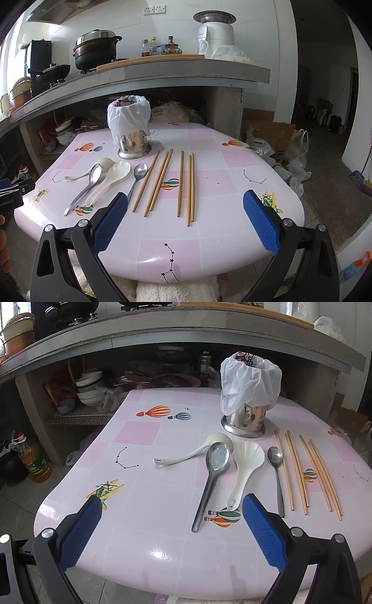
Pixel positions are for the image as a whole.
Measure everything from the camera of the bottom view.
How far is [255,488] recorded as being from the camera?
0.933 ft

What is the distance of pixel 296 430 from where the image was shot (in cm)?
42.5

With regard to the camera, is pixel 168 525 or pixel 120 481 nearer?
pixel 168 525

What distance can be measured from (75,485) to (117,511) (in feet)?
0.350

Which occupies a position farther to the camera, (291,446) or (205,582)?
(291,446)

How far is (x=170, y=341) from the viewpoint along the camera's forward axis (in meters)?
0.476

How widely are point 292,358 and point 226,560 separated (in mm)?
861

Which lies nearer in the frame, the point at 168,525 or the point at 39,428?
the point at 168,525

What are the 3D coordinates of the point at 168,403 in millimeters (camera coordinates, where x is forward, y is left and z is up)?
(513, 51, 148)

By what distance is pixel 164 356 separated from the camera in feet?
2.670

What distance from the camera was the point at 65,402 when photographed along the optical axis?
744mm

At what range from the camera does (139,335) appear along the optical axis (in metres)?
0.455

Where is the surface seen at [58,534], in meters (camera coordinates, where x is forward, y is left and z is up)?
(0.061, 0.059, -0.040)

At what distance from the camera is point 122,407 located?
50.2 cm

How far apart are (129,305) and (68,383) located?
0.651 m

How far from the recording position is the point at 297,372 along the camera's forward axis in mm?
613

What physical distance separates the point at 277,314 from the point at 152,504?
1.953 feet
